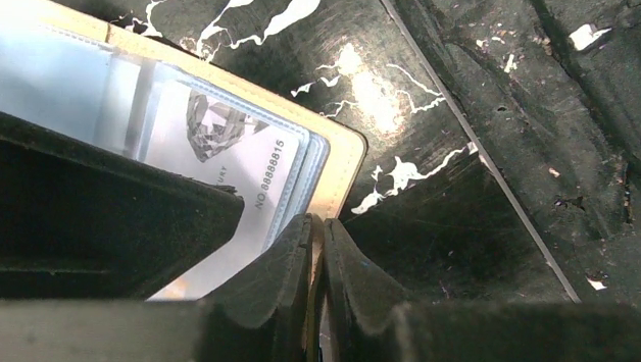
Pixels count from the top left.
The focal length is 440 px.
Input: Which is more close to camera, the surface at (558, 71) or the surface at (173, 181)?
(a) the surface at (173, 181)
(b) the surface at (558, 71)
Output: a
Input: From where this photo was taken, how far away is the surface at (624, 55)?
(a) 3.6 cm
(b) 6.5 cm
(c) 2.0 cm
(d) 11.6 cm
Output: d
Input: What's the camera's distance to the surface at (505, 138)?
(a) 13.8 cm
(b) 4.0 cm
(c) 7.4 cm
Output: a
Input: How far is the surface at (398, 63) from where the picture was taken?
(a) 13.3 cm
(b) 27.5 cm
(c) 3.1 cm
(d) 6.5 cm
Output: a
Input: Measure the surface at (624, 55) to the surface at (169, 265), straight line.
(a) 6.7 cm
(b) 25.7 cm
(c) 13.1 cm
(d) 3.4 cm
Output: c
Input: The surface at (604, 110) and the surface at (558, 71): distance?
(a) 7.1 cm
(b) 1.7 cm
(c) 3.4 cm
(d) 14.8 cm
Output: b
